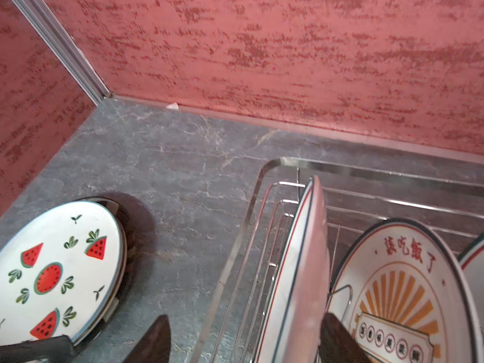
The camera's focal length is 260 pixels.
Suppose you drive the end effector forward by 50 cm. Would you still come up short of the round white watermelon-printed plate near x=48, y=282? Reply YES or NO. NO.
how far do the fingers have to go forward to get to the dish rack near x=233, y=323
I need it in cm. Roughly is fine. 14 cm.
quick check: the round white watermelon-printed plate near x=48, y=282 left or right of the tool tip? Left.
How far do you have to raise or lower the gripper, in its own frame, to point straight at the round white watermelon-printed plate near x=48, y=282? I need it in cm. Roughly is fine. Down 19 cm.
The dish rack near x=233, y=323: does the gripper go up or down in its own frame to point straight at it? Down.
